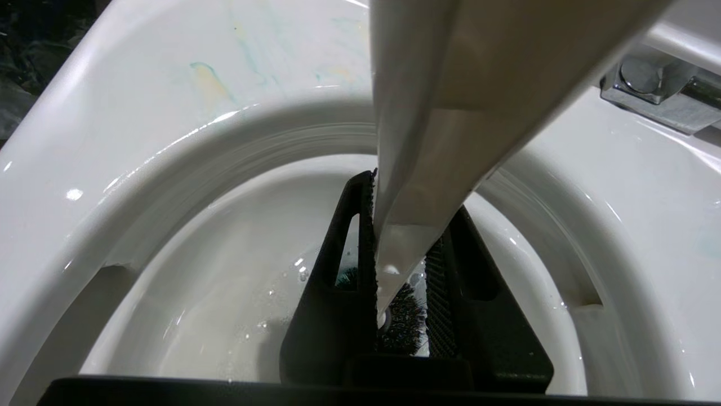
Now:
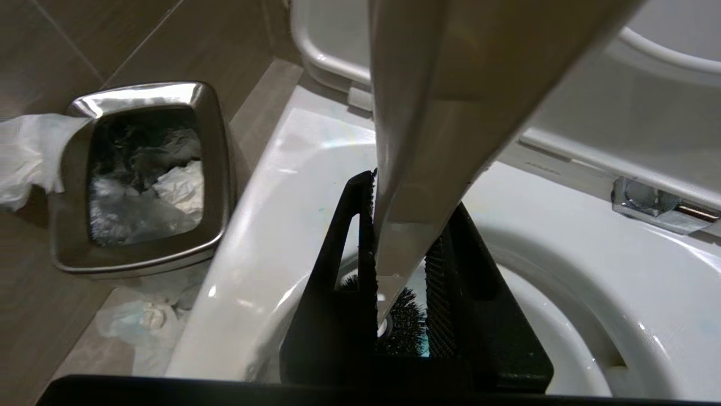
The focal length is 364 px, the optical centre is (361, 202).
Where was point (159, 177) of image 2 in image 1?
hidden
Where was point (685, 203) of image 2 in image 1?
[698, 79]
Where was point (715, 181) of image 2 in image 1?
out of view
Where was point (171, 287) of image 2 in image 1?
hidden
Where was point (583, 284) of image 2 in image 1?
[554, 193]
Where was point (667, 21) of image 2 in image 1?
out of view
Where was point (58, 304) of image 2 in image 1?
out of view
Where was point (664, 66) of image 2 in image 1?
out of view
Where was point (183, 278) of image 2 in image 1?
hidden
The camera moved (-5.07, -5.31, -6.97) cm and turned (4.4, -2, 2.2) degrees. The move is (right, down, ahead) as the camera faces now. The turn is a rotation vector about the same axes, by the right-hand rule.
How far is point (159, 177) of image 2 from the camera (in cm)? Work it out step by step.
Same point in image 1: hidden, so can't triangulate
Depth ≈ 51.0 cm
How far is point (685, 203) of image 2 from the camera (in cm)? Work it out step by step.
Same point in image 1: (698, 79)
Lens distortion: small
Without the rotation = (698, 79) rotated by (-4.4, 2, -2.2) degrees = (709, 93)
Disparity in y = 93 - 203 = -110 px
Pixels from centre = 93 - 202 = -109 px
Depth = (focal length × move down - pixels from centre × move ahead) / disparity = (364 × (-5.31) - (-109) × (-6.97)) / (-110) = (-1932.84 - 759.73) / (-110) = -2692.57 / (-110) = 24.5 cm
